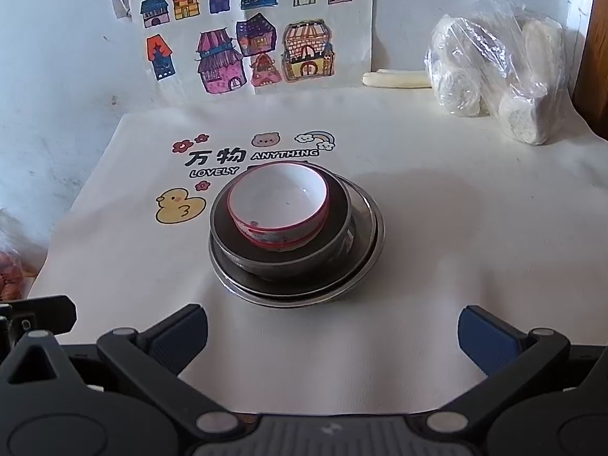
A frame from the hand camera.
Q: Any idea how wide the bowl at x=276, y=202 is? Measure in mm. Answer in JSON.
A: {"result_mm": 89}
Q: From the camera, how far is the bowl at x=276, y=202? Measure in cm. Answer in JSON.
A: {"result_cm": 34.1}
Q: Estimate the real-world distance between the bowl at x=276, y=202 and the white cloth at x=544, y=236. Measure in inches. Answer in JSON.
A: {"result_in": 10.9}
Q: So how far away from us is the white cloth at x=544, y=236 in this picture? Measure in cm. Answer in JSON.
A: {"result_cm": 37.1}
